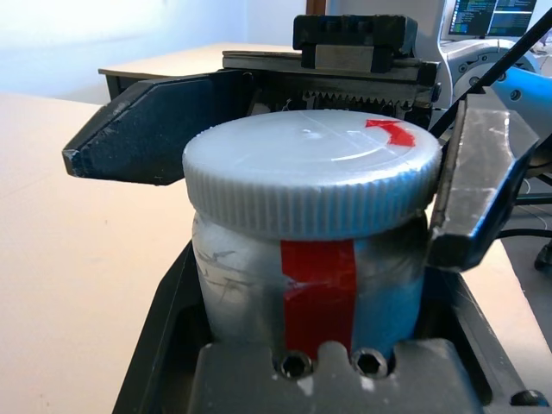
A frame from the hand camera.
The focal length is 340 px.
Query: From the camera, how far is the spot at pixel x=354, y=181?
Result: Somewhere near 6.9 cm.
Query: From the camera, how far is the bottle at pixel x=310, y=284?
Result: Somewhere near 7.5 cm.
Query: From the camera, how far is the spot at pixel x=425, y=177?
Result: Somewhere near 7.6 cm.
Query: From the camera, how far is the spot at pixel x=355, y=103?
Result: Somewhere near 14.3 cm.
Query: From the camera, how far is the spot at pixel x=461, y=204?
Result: Somewhere near 6.3 cm.
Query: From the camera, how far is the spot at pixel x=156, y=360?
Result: Somewhere near 7.7 cm.
